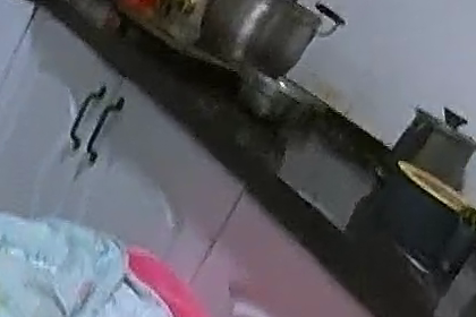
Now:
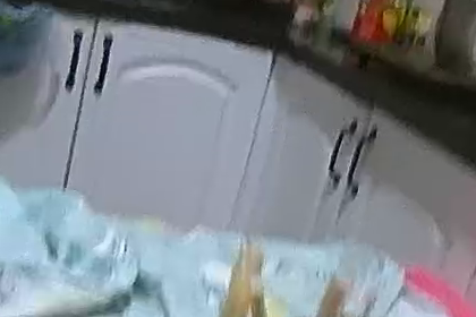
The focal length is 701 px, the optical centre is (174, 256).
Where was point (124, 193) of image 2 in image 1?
out of view
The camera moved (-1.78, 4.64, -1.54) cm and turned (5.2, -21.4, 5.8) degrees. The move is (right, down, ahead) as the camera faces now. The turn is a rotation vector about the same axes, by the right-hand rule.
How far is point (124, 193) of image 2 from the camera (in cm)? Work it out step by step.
Same point in image 1: out of view, so can't triangulate
Estimated depth ~ 160.5 cm
